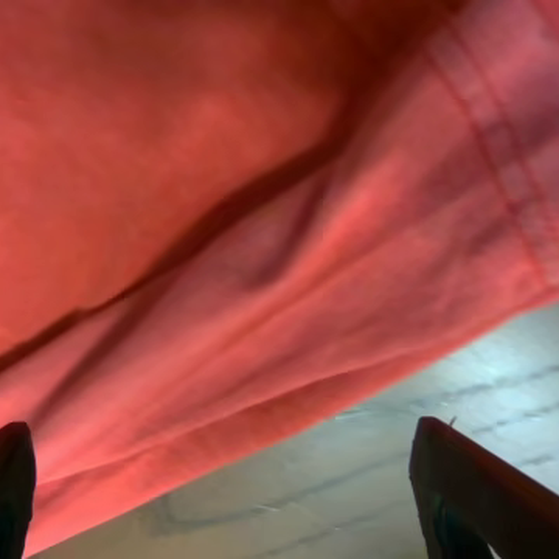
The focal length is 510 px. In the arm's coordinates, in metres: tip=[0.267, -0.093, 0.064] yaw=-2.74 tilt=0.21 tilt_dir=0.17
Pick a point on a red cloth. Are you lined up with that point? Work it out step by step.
Red cloth: at (232, 196)
Spot straight below the gripper: (261, 324)
Offset right in the picture: about -0.013 m
Offset up in the picture: about 0.034 m
Picture right, in the arm's axes = (cos(yaw), sin(yaw)) = (cos(-2.74), sin(-2.74)) = (-0.920, -0.391)
Picture up, in the arm's axes = (-sin(yaw), cos(yaw)) = (0.391, -0.920)
Move = offset right * picture right + offset up * picture up = -0.013 * (-0.920, -0.391) + 0.034 * (0.391, -0.920) = (0.025, -0.026) m
Goal = tip + move = (0.267, -0.093) + (0.025, -0.026) = (0.292, -0.119) m
Length of the move = sqrt(0.025^2 + (-0.026)^2) = 0.036 m
Lined up (within 0.02 m)? 0.036 >= 0.02, so no
